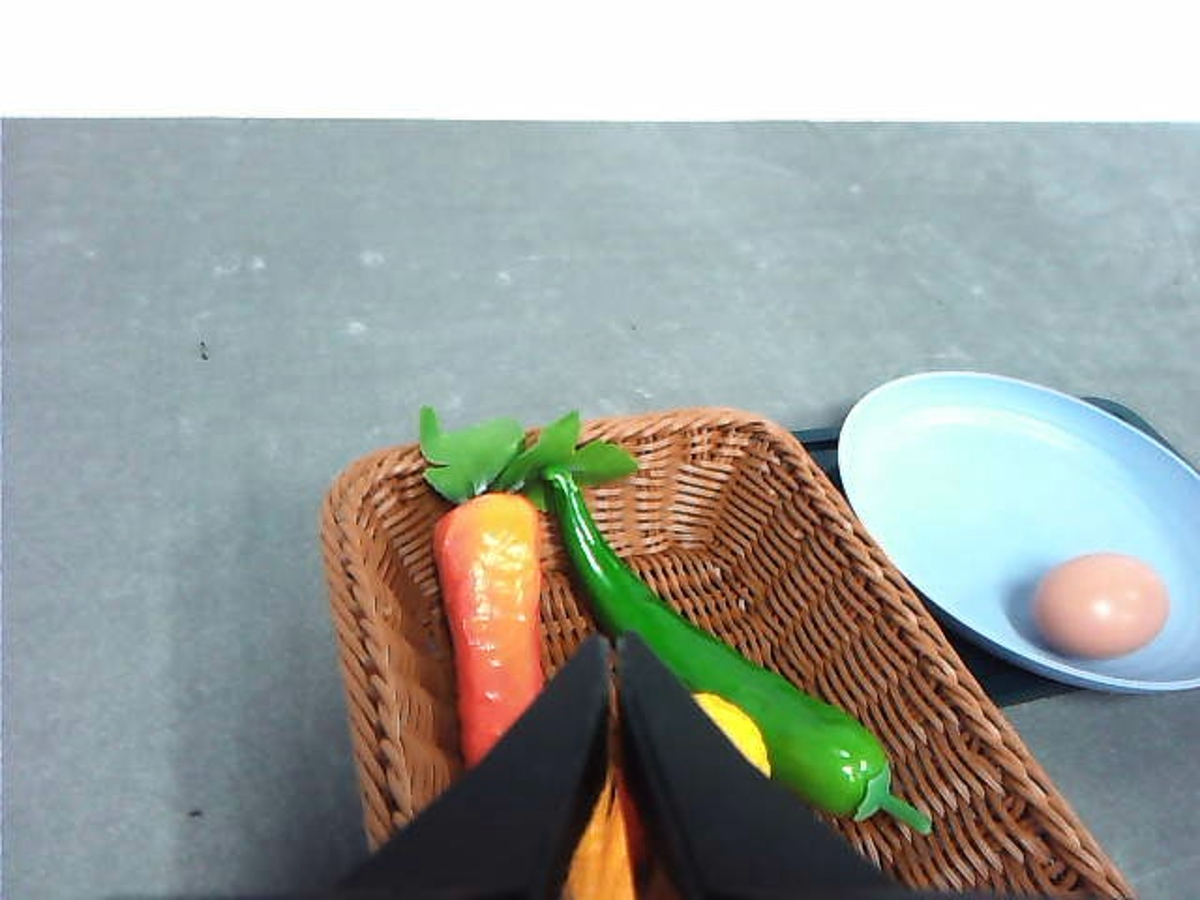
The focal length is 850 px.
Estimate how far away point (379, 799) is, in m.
0.230
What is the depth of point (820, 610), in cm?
33.6
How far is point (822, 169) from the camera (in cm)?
73.7
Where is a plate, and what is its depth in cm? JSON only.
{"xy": [985, 479], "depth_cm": 46.3}
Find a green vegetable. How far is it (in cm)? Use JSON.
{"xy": [827, 758], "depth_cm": 27.8}
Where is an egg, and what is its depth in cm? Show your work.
Position in the image: (1101, 604)
Opposite edges: (1101, 554), (1101, 657)
Apparent size = 657 - 554 = 103 px
Physical size ≈ 4.5 cm
Depth = focal length · physical size / apparent size = 850 · 4.5 / 103 = 37.1 cm
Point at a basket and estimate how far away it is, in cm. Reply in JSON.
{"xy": [726, 520], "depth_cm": 38.0}
